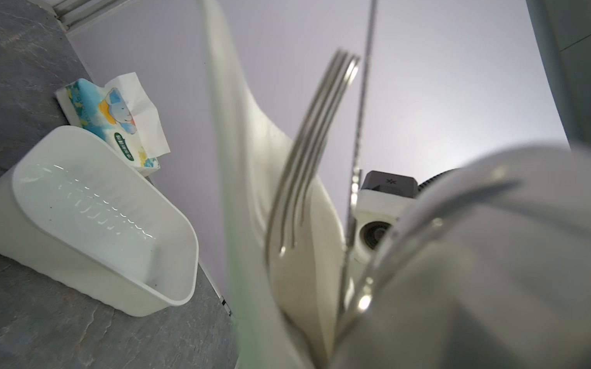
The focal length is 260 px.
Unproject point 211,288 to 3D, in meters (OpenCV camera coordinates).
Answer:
(-0.174, 0.207, 0.578)

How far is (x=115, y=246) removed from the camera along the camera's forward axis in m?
0.410

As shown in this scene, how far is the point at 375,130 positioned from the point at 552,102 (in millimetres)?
468

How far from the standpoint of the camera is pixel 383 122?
61.4cm

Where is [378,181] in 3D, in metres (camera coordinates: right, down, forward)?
(0.046, -0.001, 0.138)

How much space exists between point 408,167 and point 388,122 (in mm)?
116

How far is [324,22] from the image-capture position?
591 mm

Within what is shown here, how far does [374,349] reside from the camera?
80mm

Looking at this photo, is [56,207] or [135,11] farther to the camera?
[135,11]

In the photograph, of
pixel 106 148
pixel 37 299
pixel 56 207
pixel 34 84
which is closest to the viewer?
pixel 37 299

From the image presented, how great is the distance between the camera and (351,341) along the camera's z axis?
77 mm

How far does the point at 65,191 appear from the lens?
38.0 centimetres

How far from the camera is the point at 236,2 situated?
1.943 ft

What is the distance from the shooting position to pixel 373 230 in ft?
0.414

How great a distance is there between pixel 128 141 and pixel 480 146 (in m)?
0.752

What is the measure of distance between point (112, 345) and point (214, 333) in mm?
206

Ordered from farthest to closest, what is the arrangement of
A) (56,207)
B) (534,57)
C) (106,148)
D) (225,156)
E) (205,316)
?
(534,57), (205,316), (106,148), (56,207), (225,156)

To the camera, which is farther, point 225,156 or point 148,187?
point 148,187

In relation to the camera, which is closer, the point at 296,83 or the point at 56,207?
the point at 56,207

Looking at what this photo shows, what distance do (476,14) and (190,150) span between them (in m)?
0.733

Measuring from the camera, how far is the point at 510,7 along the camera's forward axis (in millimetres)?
570

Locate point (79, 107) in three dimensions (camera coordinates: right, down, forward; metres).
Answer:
(-0.316, -0.106, 0.433)

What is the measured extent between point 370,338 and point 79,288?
37.1cm
